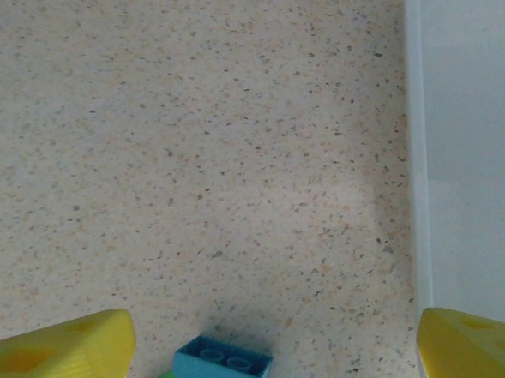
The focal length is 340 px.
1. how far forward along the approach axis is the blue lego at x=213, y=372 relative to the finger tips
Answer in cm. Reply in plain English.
In the pointing direction, the distance still to close between the jaws and the blue lego at x=213, y=372 is 4.4 cm.
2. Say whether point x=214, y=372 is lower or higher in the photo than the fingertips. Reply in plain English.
In the photo, point x=214, y=372 appears lower than the fingertips.
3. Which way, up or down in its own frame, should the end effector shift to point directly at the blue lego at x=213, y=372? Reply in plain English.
For pointing at the blue lego at x=213, y=372, the required vertical shift in the gripper's frame is down.
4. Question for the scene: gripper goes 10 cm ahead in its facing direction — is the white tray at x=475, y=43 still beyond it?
yes
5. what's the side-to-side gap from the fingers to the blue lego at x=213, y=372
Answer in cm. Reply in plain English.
Measured left/right from the fingertips, the blue lego at x=213, y=372 sits 3.0 cm left.
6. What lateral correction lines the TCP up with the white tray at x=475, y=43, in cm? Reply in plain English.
To be in line with the white tray at x=475, y=43, the fingertips should slide 11.7 cm right.
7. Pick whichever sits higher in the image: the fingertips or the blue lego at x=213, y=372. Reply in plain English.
In the image, the fingertips appear higher than the blue lego at x=213, y=372.
